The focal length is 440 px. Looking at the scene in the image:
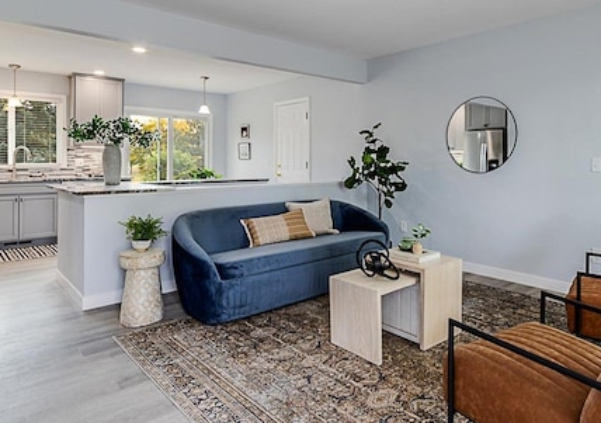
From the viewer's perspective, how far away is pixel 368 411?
2.12 metres

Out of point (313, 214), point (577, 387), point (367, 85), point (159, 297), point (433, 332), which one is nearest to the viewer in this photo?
point (577, 387)

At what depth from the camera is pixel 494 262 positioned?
4.26m

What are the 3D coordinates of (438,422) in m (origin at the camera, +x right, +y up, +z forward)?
(0.63, -0.94, 2.00)

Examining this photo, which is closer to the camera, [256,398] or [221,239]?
[256,398]

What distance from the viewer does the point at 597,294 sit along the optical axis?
249 cm

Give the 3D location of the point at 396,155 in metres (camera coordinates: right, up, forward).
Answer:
(1.17, 0.68, 5.16)

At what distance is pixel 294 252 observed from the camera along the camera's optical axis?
3670 millimetres

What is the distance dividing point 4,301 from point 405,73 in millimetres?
4442

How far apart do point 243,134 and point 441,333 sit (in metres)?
5.97

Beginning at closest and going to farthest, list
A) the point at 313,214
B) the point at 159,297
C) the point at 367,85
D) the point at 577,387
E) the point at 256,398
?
the point at 577,387 < the point at 256,398 < the point at 159,297 < the point at 313,214 < the point at 367,85

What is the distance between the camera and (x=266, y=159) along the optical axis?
7.54 metres

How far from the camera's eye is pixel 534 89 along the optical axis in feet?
12.4

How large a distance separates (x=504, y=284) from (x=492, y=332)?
1.25 metres

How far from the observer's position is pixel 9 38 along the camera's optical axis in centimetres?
492

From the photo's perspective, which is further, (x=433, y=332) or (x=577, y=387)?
(x=433, y=332)

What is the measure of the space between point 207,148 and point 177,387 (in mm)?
6539

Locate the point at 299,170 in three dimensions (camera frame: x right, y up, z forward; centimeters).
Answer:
(1, 64, 679)

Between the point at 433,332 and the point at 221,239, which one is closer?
the point at 433,332

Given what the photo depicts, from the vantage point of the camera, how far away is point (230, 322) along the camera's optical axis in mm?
3354

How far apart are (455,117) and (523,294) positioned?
1897mm

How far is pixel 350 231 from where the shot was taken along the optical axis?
4.68 meters

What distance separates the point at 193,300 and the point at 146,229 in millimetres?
659
